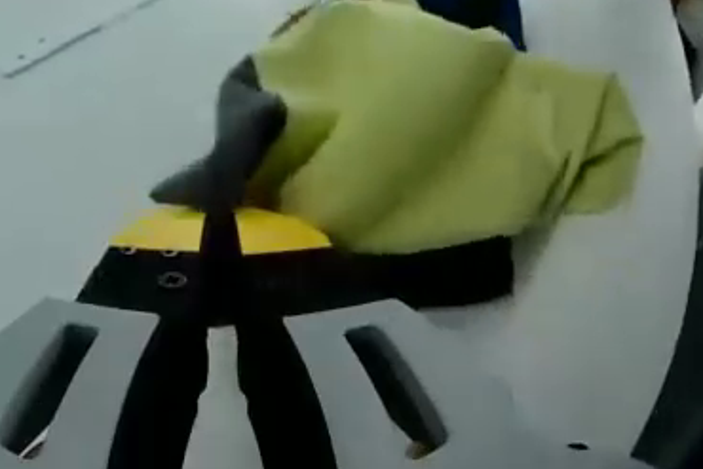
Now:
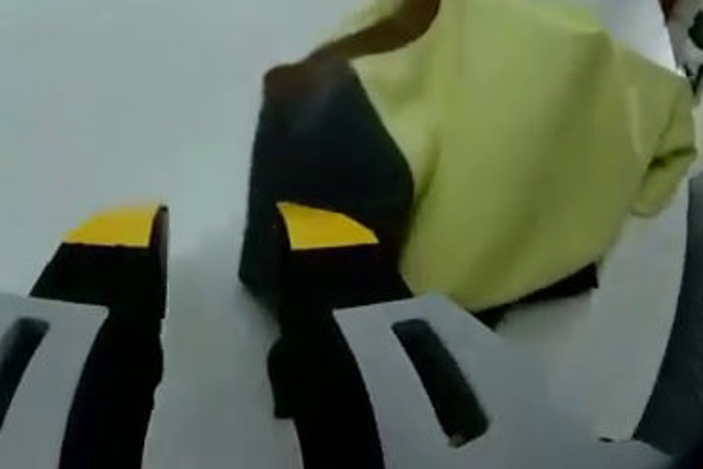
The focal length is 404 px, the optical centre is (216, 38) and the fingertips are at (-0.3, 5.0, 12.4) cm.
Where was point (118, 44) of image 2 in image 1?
[164, 136]
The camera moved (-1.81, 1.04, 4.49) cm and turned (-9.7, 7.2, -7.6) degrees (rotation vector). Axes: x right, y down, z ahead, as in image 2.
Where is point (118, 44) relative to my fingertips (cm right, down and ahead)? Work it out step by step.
In image 1: (164, 136)
Lens distortion: too large to triangulate
Estimated depth ≈ 22.5 cm
Right of the camera = (x - centre x) × depth / focal length = (118 - 216) × 22.5 / 404 = -5.5 cm
Down from the camera = (y - centre y) × depth / focal length = (44 - 38) × 22.5 / 404 = 0.3 cm
From the fingertips = (right, down, depth) - fingertips = (-5.5, 0.3, 22.5) - (-0.3, 5.0, 12.4) = (-5.2, -4.7, 10.1) cm
If I closed now, would that point be between the fingertips? no
